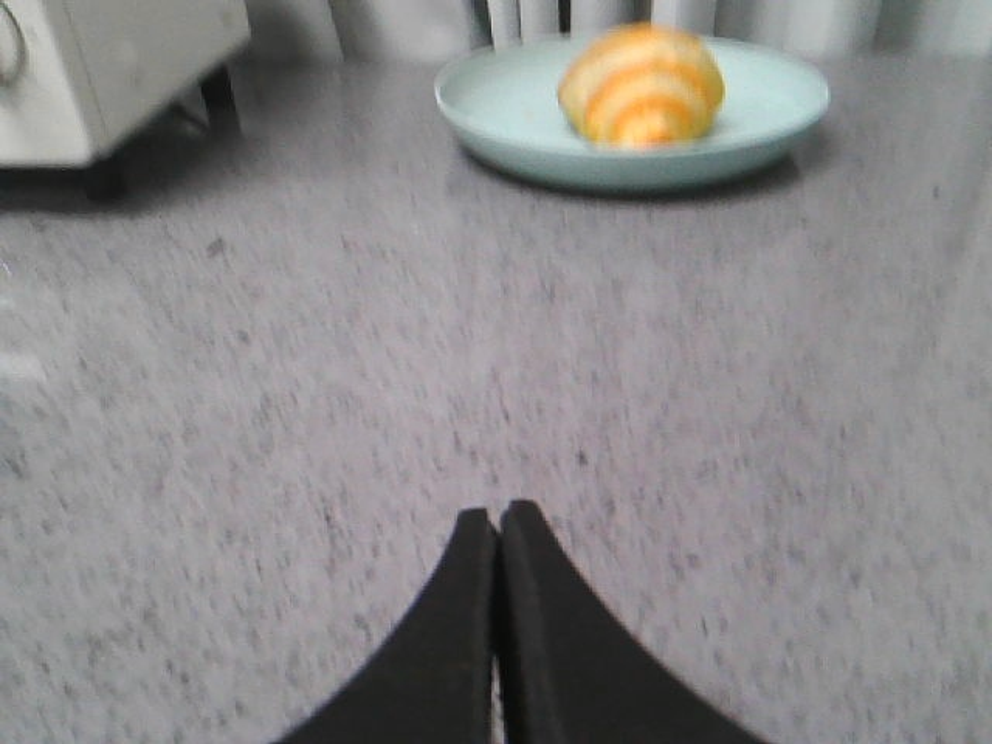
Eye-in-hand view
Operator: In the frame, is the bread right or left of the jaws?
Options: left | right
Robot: right
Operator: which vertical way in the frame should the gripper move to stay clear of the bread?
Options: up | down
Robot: down
